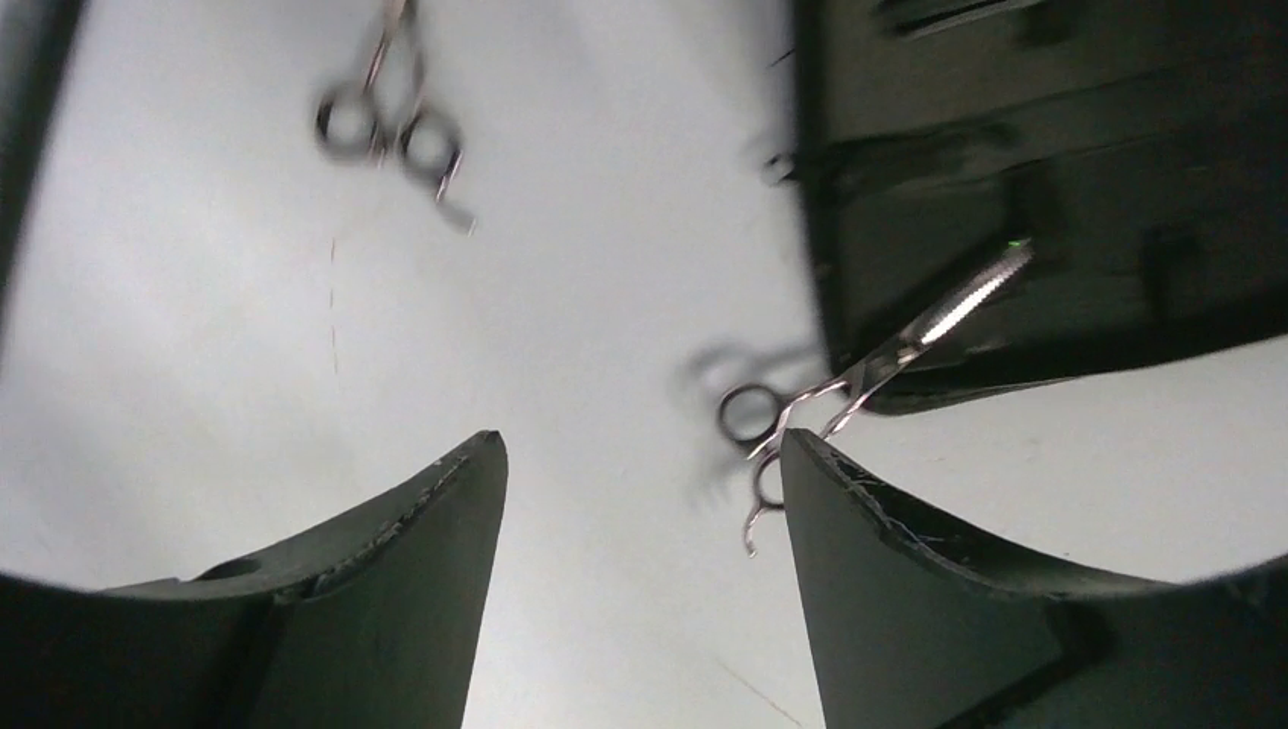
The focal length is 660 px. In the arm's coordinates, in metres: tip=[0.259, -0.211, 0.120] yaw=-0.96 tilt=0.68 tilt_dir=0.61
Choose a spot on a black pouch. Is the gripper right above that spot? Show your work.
Black pouch: pixel (1071, 122)
Going straight down, the gripper lands at: (643, 359)
Error right in the picture: about 0.152 m
Error up in the picture: about 0.089 m
Picture right, in the arm's axes = (cos(yaw), sin(yaw)) = (cos(-0.96), sin(-0.96)) = (0.574, -0.819)
Picture up, in the arm's axes = (-sin(yaw), cos(yaw)) = (0.819, 0.574)
Move = error right * picture right + error up * picture up = 0.152 * (0.574, -0.819) + 0.089 * (0.819, 0.574) = (0.160, -0.073) m
New position = tip + move = (0.259, -0.211) + (0.160, -0.073) = (0.419, -0.284) m
Length of the move = sqrt(0.160^2 + (-0.073)^2) = 0.176 m
Lined up (within 0.02 m)? 0.176 >= 0.02, so no
